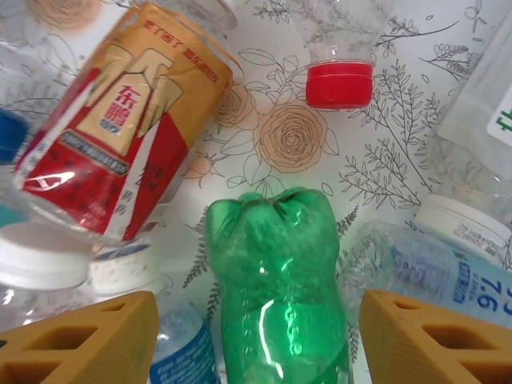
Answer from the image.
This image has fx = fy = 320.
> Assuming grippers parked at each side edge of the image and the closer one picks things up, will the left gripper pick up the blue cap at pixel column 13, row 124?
yes
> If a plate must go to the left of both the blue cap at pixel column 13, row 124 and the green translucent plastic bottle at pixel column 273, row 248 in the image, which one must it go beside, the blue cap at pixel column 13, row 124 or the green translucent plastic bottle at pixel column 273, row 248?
the blue cap
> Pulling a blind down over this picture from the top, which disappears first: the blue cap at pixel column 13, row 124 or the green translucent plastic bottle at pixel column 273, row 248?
the blue cap
